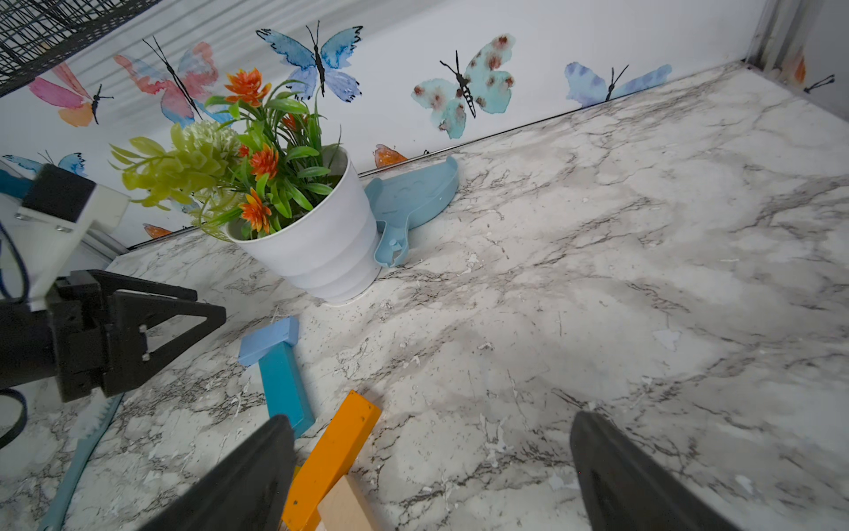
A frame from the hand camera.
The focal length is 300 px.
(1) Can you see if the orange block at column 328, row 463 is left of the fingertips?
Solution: yes
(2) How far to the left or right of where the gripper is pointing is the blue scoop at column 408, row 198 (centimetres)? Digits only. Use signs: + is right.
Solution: -2.8
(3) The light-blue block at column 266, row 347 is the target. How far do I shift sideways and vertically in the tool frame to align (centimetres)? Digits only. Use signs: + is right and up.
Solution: (-16.8, -12.3)
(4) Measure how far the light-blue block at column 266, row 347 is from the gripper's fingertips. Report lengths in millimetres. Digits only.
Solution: 273
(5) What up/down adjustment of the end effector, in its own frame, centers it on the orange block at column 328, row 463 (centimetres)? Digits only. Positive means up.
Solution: -13.4
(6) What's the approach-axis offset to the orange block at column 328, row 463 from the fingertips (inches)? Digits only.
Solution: 2.8
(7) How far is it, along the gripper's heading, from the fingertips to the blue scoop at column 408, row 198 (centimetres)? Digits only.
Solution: 34.2
